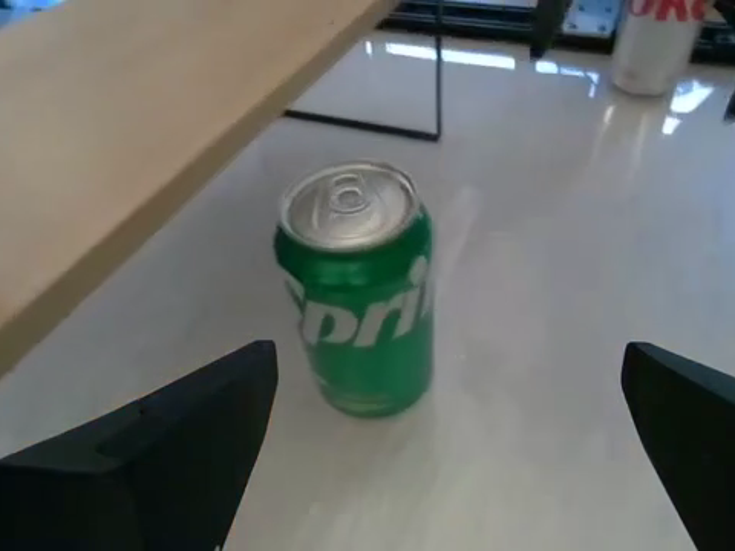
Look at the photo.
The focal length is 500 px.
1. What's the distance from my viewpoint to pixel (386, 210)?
roughly 18.3 cm
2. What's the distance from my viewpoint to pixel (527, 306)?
roughly 29.7 cm
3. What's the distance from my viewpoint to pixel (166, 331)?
roughly 30.6 cm
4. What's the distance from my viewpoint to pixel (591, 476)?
roughly 22.5 cm
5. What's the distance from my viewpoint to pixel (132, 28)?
roughly 27.4 cm
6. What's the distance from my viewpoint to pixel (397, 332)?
roughly 19.9 cm
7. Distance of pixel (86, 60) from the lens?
roughly 25.0 cm
